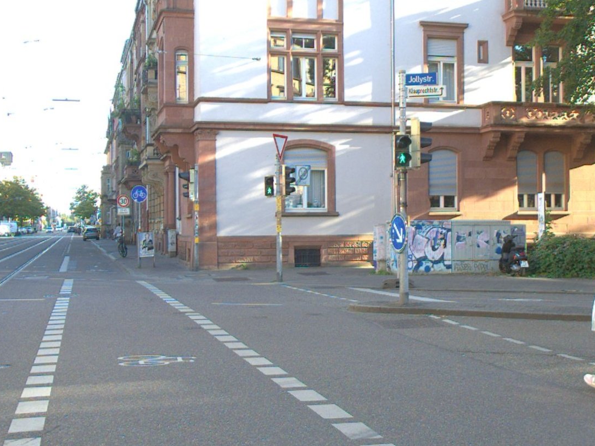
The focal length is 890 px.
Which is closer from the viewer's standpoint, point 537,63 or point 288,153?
point 288,153

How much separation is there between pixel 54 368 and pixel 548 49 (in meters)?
31.1

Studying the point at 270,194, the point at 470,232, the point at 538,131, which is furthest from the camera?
the point at 538,131

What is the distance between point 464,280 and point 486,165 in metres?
8.73

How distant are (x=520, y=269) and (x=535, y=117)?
8.27m

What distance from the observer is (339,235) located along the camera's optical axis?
104 feet

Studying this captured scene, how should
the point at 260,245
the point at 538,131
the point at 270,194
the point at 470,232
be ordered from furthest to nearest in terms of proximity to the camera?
the point at 538,131
the point at 260,245
the point at 470,232
the point at 270,194

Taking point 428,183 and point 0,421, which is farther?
point 428,183

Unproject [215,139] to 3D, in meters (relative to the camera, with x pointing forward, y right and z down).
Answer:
(30.71, -2.83, -2.77)

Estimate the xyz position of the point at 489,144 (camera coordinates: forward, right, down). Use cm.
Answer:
(3252, 706, -276)

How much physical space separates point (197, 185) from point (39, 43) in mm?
8916

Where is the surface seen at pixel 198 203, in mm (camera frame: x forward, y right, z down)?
(30415, -3380, -633)

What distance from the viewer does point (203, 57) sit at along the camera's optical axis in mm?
30647

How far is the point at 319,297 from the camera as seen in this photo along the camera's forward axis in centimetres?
1965

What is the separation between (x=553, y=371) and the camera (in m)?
9.44

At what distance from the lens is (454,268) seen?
28038 millimetres

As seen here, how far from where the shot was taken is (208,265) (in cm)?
3049

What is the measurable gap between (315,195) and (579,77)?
400 inches

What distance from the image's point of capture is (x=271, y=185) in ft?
102

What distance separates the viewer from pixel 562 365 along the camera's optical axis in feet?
32.2

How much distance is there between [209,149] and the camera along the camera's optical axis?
101 ft

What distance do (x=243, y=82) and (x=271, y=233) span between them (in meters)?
5.16
